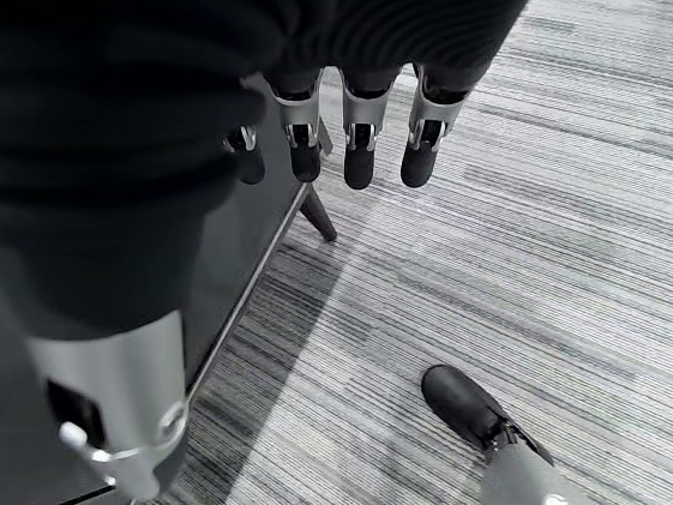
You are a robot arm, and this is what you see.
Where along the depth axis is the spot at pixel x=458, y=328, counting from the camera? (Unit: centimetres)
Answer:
56.4 cm.
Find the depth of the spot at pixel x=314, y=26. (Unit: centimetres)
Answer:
6.7 cm.
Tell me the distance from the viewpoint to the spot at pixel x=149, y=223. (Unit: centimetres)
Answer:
6.3 cm.
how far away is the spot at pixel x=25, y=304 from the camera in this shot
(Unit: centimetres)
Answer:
6.3 cm.
